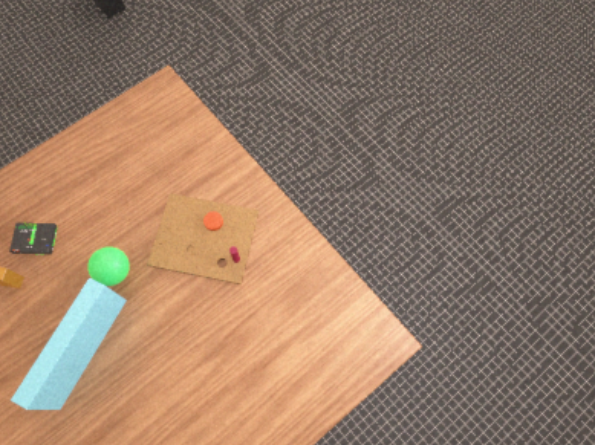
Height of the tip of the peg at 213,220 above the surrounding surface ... 1.0 cm
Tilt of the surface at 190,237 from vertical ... 89°
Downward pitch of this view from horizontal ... 68°
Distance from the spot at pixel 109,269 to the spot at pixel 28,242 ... 18.7 cm
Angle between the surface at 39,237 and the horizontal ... 0°
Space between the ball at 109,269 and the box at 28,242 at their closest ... 9.1 cm
